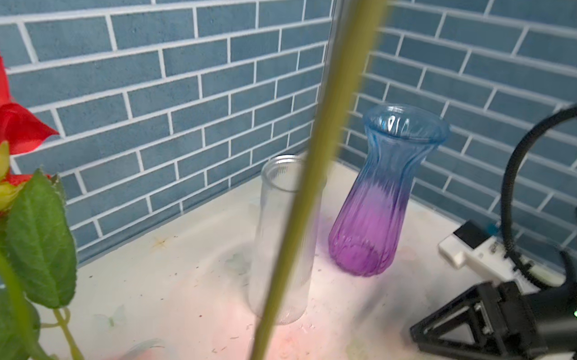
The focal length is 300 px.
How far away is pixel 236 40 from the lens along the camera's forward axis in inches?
21.32

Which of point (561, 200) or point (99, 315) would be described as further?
point (561, 200)

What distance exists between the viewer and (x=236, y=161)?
2.145ft

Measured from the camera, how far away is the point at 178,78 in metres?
0.483

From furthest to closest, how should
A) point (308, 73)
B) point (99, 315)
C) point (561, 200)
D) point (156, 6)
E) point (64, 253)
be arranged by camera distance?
point (308, 73)
point (561, 200)
point (156, 6)
point (99, 315)
point (64, 253)

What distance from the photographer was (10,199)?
0.364ft

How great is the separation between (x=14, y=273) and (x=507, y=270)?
418 mm

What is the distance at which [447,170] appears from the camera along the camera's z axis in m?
0.678

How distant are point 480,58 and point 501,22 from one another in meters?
0.051

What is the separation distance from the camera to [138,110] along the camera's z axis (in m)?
0.450

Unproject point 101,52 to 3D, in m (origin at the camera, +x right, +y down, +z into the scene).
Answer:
(-0.234, -0.145, 0.388)

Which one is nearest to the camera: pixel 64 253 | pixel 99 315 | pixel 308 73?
pixel 64 253

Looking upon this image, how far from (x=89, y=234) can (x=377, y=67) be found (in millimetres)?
638

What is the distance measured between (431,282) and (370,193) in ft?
0.616

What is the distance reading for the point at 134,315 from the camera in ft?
1.213

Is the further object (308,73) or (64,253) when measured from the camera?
(308,73)

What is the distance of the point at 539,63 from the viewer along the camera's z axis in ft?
1.786

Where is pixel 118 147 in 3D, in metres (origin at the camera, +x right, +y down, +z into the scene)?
(-0.255, -0.043, 0.446)

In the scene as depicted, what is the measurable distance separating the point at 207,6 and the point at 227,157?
0.801 ft

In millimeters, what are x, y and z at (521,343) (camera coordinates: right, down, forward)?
(207, 138, 271)

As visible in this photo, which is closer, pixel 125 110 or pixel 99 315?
pixel 99 315

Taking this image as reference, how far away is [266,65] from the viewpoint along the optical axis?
2.024 feet

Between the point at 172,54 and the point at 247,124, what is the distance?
20.6 centimetres
